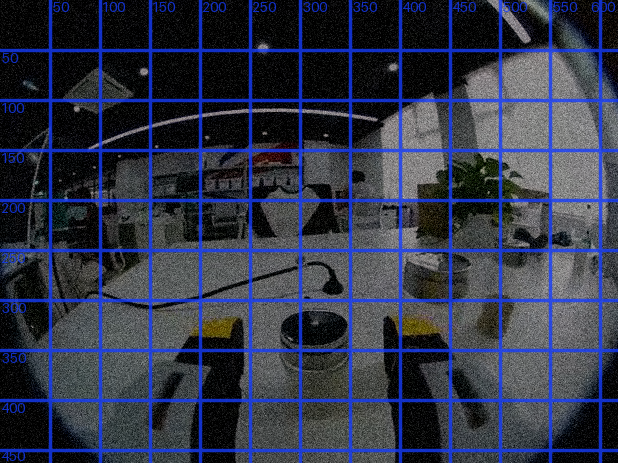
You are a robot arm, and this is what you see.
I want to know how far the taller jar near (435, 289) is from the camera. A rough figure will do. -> 11 cm
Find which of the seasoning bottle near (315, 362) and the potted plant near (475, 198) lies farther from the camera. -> the potted plant
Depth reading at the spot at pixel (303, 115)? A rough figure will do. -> 401 cm
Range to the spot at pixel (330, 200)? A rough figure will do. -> 102 cm
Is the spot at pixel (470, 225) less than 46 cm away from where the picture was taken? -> no
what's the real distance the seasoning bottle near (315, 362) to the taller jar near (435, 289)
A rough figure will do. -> 9 cm
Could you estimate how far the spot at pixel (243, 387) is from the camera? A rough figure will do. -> 14 cm
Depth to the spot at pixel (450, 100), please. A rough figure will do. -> 191 cm
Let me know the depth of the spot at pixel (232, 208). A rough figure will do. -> 397 cm
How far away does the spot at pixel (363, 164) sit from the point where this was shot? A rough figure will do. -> 476 cm
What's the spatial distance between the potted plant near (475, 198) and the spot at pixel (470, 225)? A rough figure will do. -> 10 cm
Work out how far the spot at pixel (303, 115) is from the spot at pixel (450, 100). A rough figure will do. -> 309 cm
